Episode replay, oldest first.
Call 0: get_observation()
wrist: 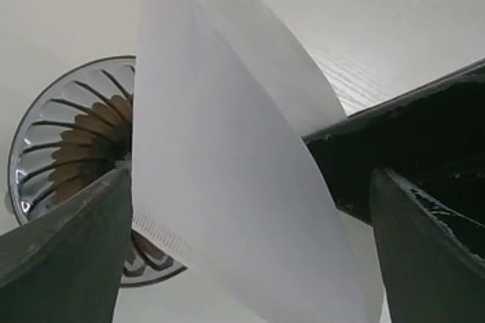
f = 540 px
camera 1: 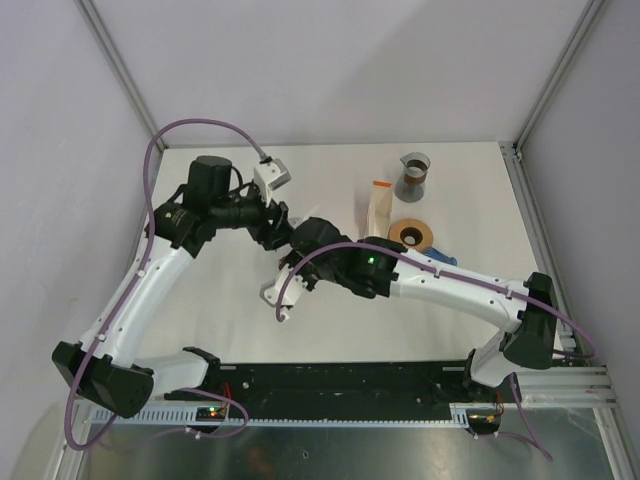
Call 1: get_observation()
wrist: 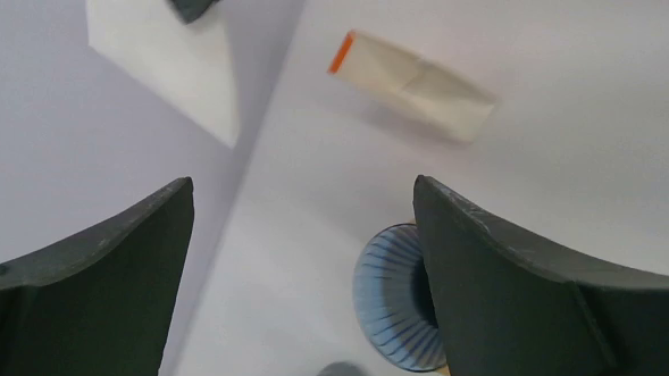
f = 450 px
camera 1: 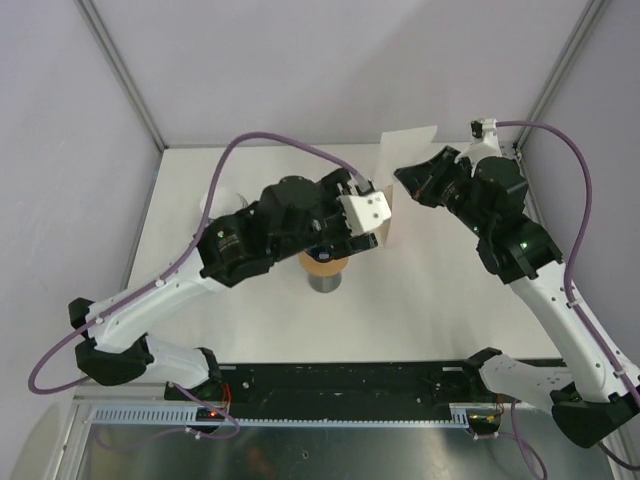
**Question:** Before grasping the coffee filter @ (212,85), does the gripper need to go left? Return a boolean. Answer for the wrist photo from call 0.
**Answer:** true

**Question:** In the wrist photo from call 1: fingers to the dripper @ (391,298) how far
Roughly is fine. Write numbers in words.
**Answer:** nine inches

